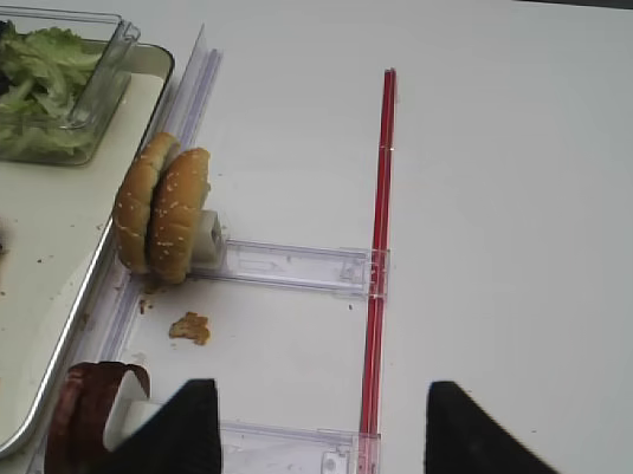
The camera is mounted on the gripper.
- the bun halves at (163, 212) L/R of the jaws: left
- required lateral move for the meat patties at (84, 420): left
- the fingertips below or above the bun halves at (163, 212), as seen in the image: below
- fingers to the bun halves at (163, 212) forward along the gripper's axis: 0.212 metres
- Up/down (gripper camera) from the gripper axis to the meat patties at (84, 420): down
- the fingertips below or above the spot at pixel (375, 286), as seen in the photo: below
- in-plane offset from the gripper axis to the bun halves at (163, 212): 0.089 metres to the left and 0.024 metres down
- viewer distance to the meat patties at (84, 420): 0.283 metres
